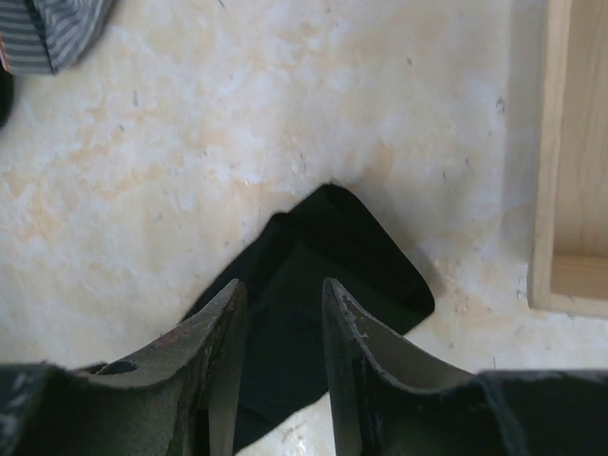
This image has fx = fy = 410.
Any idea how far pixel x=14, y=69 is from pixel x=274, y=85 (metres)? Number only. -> 0.185
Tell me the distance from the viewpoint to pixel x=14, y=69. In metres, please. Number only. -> 0.267
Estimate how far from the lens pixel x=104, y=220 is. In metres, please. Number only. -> 0.320
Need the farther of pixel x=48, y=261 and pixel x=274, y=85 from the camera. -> pixel x=48, y=261
